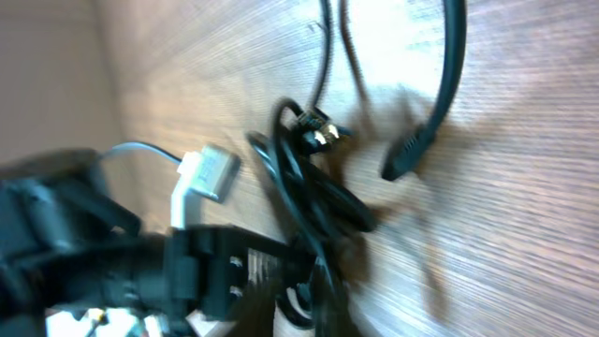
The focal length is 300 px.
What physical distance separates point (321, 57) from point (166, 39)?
0.948 feet

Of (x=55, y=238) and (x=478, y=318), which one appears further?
(x=55, y=238)

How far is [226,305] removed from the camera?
0.215 meters

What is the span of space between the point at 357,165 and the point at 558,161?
0.332ft

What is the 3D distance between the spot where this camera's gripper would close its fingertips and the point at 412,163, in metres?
0.099

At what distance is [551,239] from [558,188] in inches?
0.87

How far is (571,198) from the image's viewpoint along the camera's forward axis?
4.60 inches

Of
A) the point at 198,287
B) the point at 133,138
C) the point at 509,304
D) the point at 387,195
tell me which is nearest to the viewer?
the point at 509,304

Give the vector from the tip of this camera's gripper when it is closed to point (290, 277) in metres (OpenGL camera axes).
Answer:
(-0.004, -0.050, -0.140)

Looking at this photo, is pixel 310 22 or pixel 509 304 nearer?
pixel 509 304

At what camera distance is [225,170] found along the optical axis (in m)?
0.243

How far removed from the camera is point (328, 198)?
0.176 m

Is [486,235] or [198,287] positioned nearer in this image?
[486,235]

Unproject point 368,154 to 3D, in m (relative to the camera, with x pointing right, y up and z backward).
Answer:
(0.044, 0.008, -0.188)

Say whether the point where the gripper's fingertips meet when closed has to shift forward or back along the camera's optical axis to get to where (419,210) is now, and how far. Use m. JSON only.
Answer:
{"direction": "forward", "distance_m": 0.074}

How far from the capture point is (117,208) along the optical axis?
0.733ft

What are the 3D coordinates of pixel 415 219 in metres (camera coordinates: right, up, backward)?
(0.068, -0.029, -0.173)

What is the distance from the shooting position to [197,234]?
21.0 centimetres

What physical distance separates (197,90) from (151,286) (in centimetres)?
22.7

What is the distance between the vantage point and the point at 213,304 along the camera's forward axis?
0.214 m

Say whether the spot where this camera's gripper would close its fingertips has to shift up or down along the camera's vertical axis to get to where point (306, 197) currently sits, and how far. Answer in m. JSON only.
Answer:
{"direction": "up", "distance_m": 0.018}

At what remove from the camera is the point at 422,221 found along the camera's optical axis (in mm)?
169

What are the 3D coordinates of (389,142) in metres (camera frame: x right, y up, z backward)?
(0.053, 0.014, -0.174)

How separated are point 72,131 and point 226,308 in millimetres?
702

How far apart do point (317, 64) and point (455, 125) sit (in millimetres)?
98

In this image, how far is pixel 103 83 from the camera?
72.4 cm

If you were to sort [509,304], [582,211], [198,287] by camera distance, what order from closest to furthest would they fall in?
[582,211] → [509,304] → [198,287]
